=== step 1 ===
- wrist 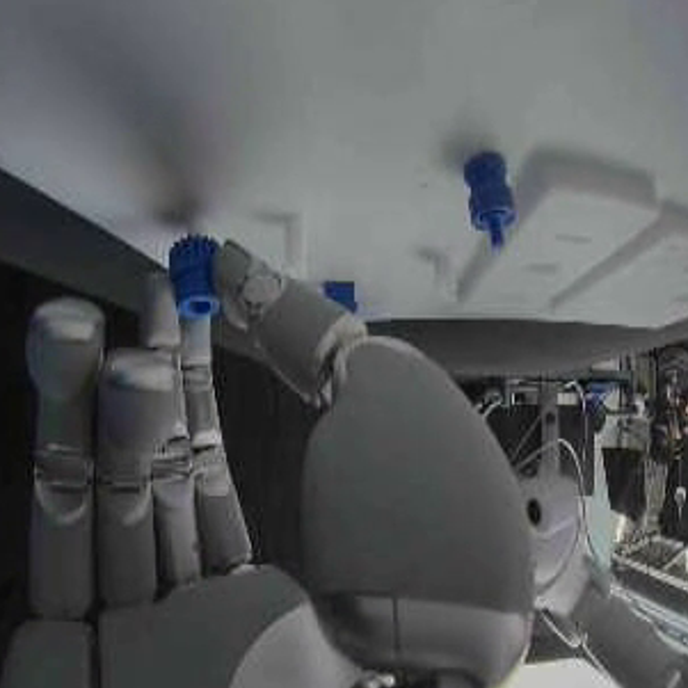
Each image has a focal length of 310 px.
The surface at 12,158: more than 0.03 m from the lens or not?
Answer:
Yep.
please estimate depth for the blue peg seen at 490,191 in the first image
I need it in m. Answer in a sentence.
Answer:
The photo places the blue peg seen at 490,191 in the first image at a depth of 0.091 m.
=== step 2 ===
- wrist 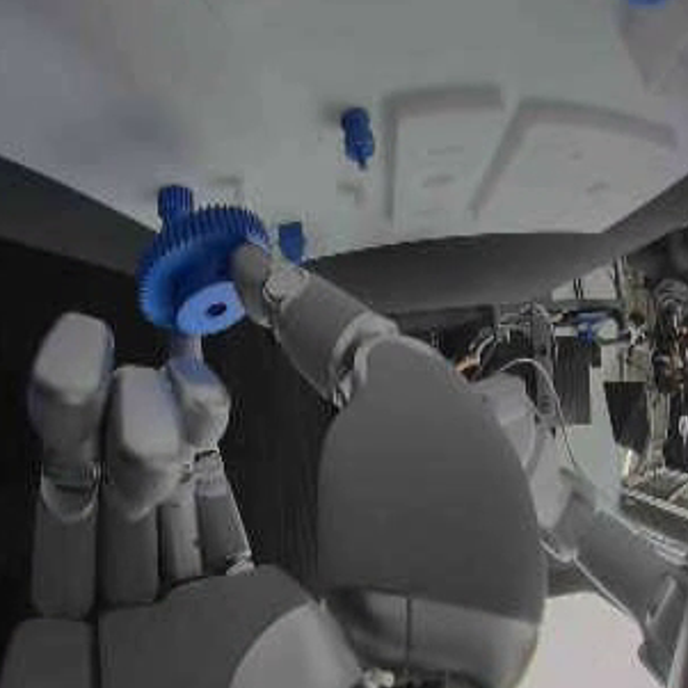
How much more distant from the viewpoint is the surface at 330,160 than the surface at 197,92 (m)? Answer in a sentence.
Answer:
Relative to the camera, the surface at 330,160 is deeper than the surface at 197,92 by 0.066 m.
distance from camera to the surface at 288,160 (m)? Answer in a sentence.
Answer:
The surface at 288,160 lies at roughly 0.163 m from the camera.
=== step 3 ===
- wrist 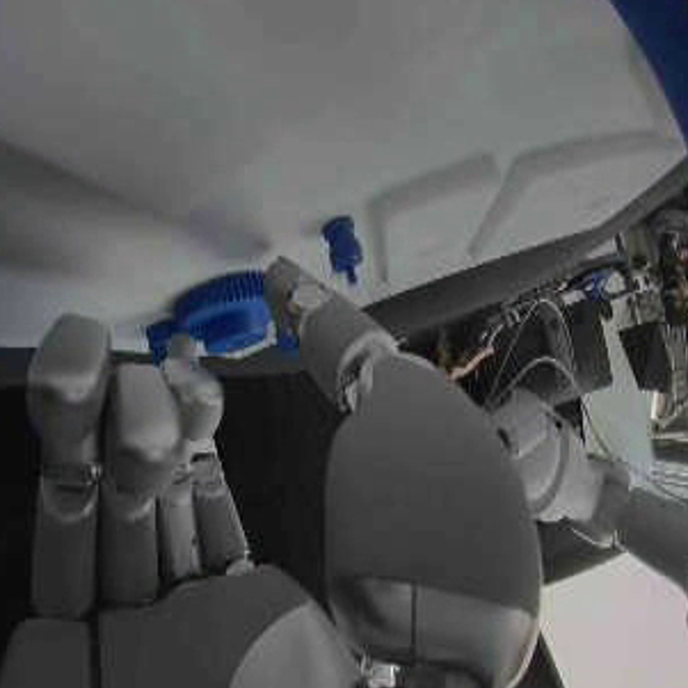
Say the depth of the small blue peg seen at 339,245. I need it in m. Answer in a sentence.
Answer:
In this image, the depth of the small blue peg seen at 339,245 is roughly 0.126 m.
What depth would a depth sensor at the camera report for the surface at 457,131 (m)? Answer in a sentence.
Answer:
Seen from the camera, the surface at 457,131 lies at a depth of 0.092 m.
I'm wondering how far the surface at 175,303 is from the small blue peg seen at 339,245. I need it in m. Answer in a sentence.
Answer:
The small blue peg seen at 339,245 and the surface at 175,303 are 0.085 m apart.
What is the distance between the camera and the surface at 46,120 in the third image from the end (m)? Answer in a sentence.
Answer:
The depth of the surface at 46,120 in the third image from the end is 0.052 m.
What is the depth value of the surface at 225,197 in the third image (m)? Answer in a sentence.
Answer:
The photo places the surface at 225,197 in the third image at a depth of 0.087 m.
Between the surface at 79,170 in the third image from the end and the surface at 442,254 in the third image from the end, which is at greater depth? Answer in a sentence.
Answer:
Seen from the camera, of the surface at 79,170 in the third image from the end and the surface at 442,254 in the third image from the end the further one is the surface at 442,254 in the third image from the end.
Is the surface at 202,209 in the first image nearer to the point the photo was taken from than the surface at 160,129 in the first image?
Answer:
Nope.
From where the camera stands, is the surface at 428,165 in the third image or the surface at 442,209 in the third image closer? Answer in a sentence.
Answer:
The nearer to the camera, of the surface at 428,165 in the third image and the surface at 442,209 in the third image, is the surface at 428,165 in the third image.
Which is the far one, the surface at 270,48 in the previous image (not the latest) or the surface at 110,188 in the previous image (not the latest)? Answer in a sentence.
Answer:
For the surface at 270,48 in the previous image (not the latest) versus the surface at 110,188 in the previous image (not the latest), the deeper object is the surface at 110,188 in the previous image (not the latest).
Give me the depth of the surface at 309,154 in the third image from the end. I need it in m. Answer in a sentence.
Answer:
From the lens, the surface at 309,154 in the third image from the end is about 0.092 m away.
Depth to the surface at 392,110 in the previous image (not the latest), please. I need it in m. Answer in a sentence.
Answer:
Measured from the camera, the surface at 392,110 in the previous image (not the latest) is 0.132 m away.
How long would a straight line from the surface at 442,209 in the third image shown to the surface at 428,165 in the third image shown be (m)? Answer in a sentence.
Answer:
The segment joining the surface at 442,209 in the third image shown and the surface at 428,165 in the third image shown has a length of 0.024 m.
